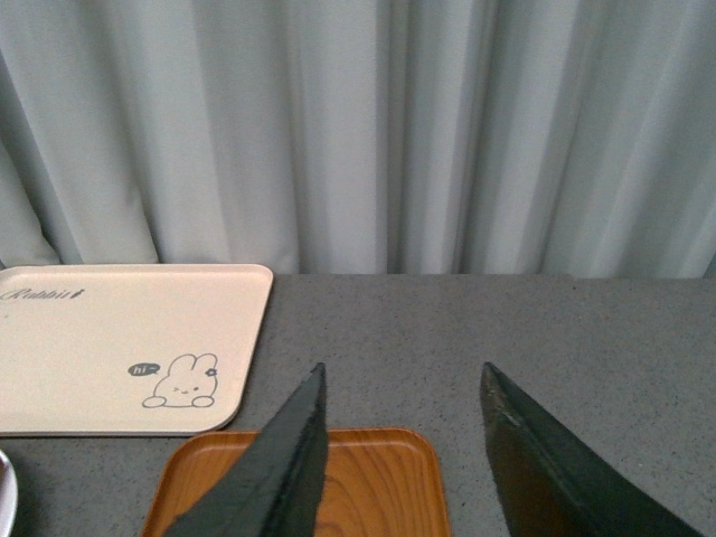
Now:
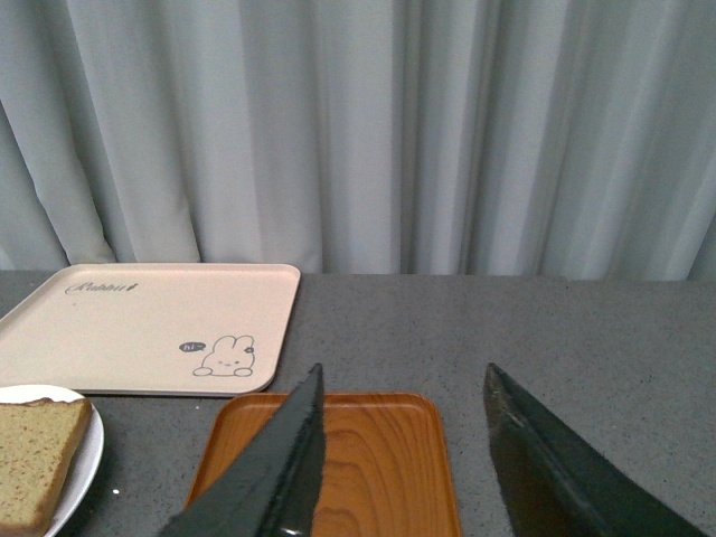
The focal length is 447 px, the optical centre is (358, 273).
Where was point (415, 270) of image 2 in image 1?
[404, 269]
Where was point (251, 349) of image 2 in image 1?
[213, 371]
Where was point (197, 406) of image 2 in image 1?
[145, 448]
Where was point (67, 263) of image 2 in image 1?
[2, 265]
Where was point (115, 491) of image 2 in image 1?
out of view
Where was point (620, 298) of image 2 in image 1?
[632, 300]
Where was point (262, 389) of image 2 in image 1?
[224, 426]
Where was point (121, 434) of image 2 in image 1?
[48, 490]
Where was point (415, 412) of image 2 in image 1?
[407, 451]
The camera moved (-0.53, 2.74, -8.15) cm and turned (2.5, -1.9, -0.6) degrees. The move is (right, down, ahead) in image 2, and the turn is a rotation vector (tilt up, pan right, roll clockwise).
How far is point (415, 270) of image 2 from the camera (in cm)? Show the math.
Match in image 1: (404, 269)
Lens distortion: small
Corrected for the turn = (404, 269) rotated by (-2.5, 1.9, 0.6) degrees = (419, 289)
Parallax in y = 289 - 270 = 19 px
Pixels from centre = 289 - 273 = 16 px
Depth = (focal length * move down - pixels from centre * move ahead) / parallax = (447 * 2.74 - 16 * (-8.15)) / 19 = (1224.78 - (-130.4)) / 19 = 1355.18 / 19 = 71.3 cm
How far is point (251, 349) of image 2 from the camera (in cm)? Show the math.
Match in image 1: (213, 371)
Lens distortion: small
Corrected for the turn = (213, 371) rotated by (-2.5, 1.9, 0.6) degrees = (227, 389)
Parallax in y = 389 - 349 = 40 px
Pixels from centre = 389 - 273 = 116 px
Depth = (focal length * move down - pixels from centre * move ahead) / parallax = (447 * 2.74 - 116 * (-8.15)) / 40 = (1224.78 - (-945.4)) / 40 = 2170.18 / 40 = 54.3 cm
